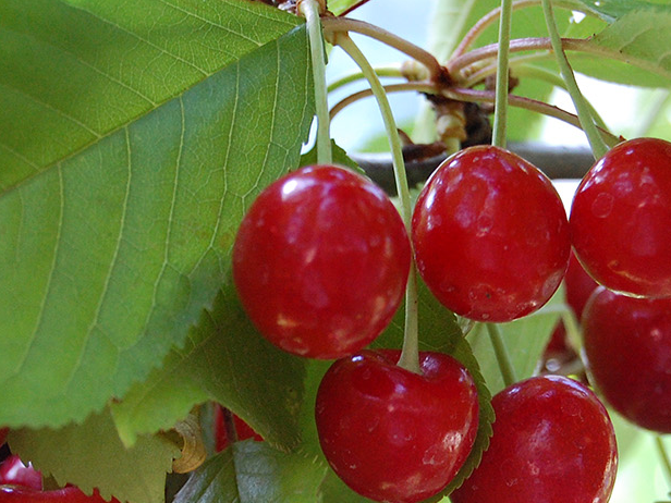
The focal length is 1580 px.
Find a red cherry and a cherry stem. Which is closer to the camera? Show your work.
Red cherry: pixel (321, 261), depth ≈ 14.9 cm
Cherry stem: pixel (401, 195), depth ≈ 18.1 cm
Comparison: 14.9 < 18.1
Closer: red cherry
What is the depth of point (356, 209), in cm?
15.2
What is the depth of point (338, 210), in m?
0.151
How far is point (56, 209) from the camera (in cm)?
15.3
